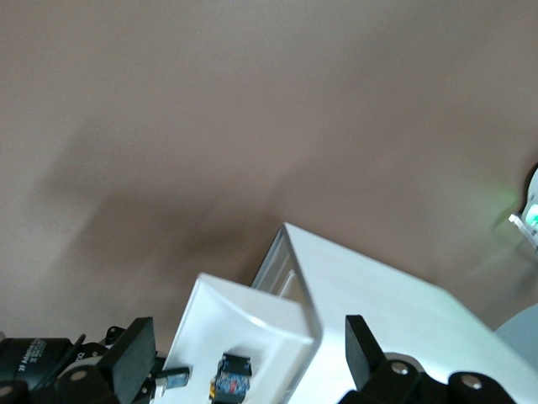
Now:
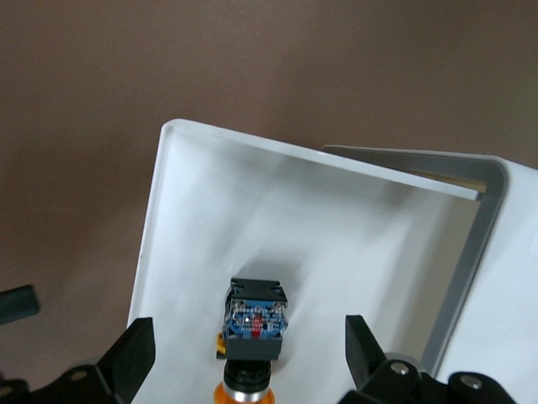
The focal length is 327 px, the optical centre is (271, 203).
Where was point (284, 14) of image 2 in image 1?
[270, 123]
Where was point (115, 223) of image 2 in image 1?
[121, 249]
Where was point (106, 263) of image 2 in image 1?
[109, 276]
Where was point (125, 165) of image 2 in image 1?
[134, 211]
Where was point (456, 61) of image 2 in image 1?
[398, 173]
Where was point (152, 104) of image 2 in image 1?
[161, 172]
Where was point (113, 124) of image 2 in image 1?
[130, 181]
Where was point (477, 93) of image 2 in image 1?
[410, 198]
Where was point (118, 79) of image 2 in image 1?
[139, 151]
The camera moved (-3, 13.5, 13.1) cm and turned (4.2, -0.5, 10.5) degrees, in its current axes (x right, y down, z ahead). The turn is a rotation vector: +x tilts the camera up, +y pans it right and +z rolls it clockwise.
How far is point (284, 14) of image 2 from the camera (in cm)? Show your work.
In image 1: (270, 123)
Lens distortion: small
Corrected for the turn = (270, 123) rotated by (-4.2, 0.5, -10.5) degrees = (261, 149)
Shift in y = 149 − 14 = 135 px
Pixels from centre = 149 − 203 = -54 px
Depth = (focal length × move down − pixels from centre × move ahead) / shift = (327 × 13.5 − (-54) × 13.1) / 135 = (4414.5 − (-707.4)) / 135 = 5121.9 / 135 = 37.9 cm
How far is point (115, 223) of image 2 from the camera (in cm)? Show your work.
In image 1: (121, 249)
Lens distortion: small
Corrected for the turn = (121, 249) rotated by (-4.2, 0.5, -10.5) degrees = (135, 300)
Shift in y = 300 − 223 = 77 px
Pixels from centre = 300 − 203 = 97 px
Depth = (focal length × move down − pixels from centre × move ahead) / shift = (327 × 13.5 − 97 × 13.1) / 77 = (4414.5 − 1270.7) / 77 = 3143.8 / 77 = 40.8 cm
